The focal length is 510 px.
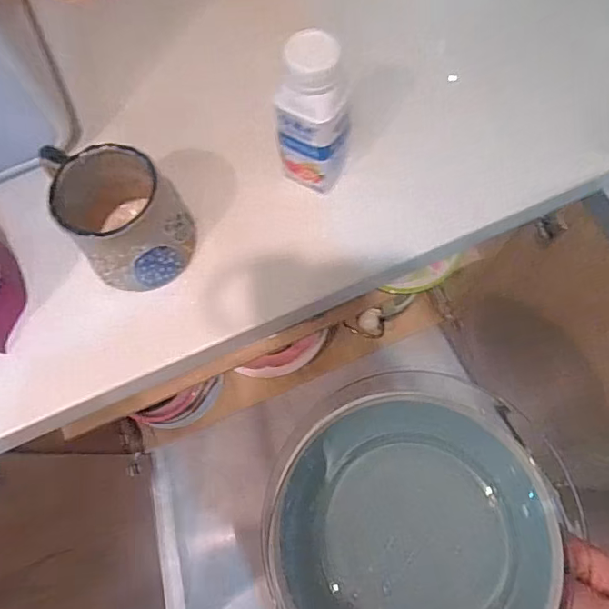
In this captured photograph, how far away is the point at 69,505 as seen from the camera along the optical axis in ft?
2.453

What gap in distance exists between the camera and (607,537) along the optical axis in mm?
810

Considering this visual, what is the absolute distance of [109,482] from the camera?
881mm

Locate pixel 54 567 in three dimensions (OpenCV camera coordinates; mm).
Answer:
(-334, 351, 677)

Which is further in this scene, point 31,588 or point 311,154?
point 31,588

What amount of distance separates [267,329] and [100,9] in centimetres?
39.1

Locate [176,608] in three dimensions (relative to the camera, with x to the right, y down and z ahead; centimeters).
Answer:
(-27.7, 65.9, 109.9)

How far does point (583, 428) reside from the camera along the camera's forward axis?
788 mm

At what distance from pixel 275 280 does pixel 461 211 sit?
178mm

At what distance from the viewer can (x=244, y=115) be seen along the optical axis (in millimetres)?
492

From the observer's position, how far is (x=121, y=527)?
880 millimetres

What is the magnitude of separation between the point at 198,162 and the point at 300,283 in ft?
0.505

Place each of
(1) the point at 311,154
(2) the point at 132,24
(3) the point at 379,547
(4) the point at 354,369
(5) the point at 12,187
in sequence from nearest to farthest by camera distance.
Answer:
(3) the point at 379,547
(1) the point at 311,154
(5) the point at 12,187
(2) the point at 132,24
(4) the point at 354,369

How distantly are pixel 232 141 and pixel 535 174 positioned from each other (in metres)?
0.285

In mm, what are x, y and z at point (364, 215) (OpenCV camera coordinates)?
(54, -80, 456)

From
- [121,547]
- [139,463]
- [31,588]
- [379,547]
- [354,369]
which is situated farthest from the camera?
[354,369]

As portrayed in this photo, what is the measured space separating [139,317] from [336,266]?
6.96 inches

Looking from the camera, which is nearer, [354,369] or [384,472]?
[384,472]

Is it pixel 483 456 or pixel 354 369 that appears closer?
pixel 483 456

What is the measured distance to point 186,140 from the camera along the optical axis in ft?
1.583

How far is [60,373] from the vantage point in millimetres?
438

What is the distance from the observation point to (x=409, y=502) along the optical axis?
1.244 ft

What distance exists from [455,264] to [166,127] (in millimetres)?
509
